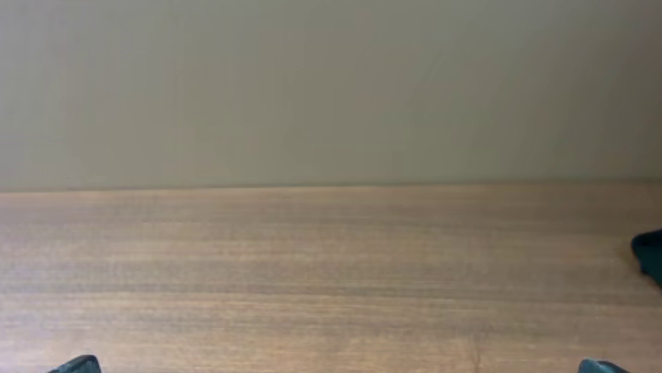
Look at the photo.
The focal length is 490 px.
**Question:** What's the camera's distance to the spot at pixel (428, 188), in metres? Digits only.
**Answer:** 0.613

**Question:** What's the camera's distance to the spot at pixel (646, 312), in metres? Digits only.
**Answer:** 0.376

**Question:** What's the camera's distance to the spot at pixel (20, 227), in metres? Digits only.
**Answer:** 0.582

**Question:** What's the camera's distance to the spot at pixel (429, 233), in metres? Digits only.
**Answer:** 0.510

